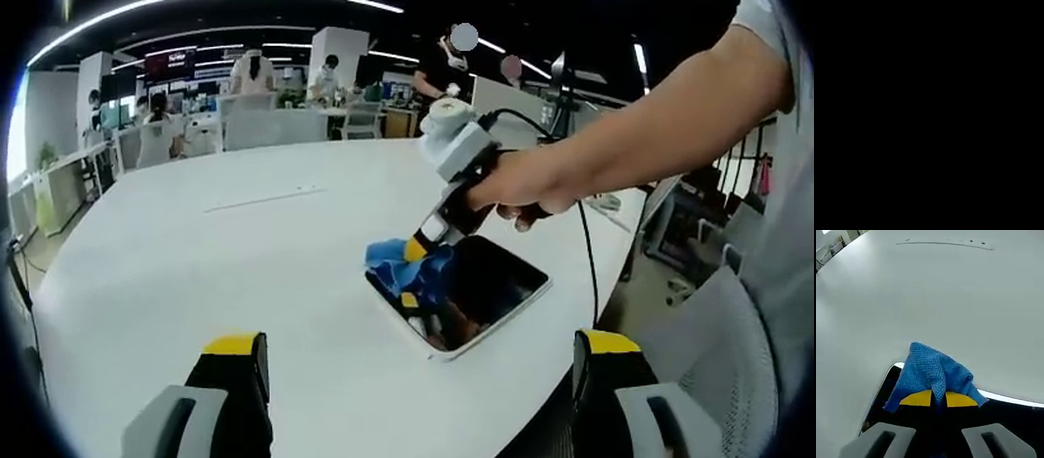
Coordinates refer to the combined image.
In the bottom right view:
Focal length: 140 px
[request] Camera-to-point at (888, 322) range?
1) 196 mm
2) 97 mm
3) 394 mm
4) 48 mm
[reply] 1)
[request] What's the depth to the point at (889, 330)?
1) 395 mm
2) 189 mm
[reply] 2)
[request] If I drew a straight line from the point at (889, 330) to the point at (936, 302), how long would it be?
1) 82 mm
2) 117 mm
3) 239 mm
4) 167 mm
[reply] 1)
